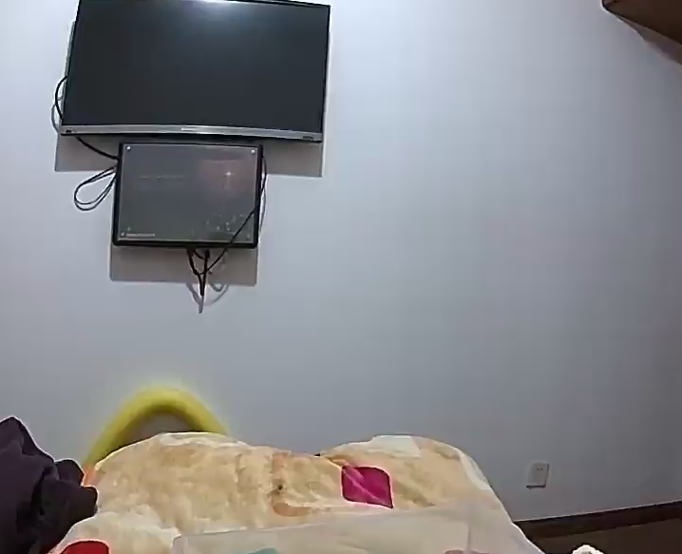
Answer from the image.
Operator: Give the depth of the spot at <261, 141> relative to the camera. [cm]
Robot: roughly 164.5cm
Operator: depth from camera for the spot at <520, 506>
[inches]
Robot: roughly 75.6in
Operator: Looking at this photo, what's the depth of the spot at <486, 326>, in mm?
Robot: roughly 1852mm
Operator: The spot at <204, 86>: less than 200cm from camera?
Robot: yep
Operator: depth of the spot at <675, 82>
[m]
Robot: roughly 2.081m
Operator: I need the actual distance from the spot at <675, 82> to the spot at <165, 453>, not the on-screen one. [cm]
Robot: roughly 236.4cm
